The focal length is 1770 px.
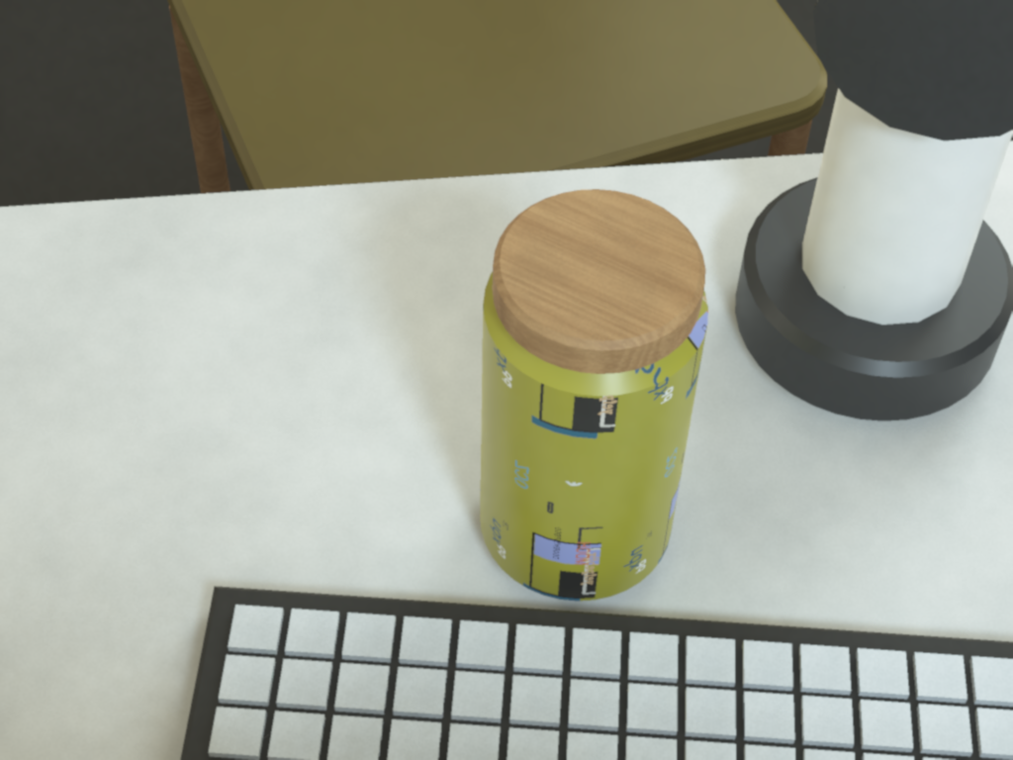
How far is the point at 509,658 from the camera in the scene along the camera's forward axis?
0.588 m

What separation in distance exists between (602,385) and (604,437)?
0.024 metres

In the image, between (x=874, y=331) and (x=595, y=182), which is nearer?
(x=874, y=331)

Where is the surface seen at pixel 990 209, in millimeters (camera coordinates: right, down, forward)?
(202, -71, 735)

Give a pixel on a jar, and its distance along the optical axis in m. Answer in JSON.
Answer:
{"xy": [588, 390], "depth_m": 0.517}

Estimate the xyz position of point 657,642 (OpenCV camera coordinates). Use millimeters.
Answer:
(50, 88, 590)

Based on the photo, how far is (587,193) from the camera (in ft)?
1.767

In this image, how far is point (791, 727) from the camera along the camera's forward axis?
0.572m

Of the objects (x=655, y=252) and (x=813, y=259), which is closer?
(x=655, y=252)

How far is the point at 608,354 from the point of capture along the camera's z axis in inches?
19.92

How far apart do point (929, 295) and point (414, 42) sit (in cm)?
76.5

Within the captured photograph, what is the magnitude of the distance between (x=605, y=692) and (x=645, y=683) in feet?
0.048

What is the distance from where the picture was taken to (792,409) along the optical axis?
2.200 feet

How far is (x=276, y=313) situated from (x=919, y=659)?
27.8cm

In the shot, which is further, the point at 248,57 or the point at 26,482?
the point at 248,57

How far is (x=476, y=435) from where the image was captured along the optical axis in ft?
2.166

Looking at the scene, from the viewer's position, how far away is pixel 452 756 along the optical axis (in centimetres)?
56.3

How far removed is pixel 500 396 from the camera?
0.543m
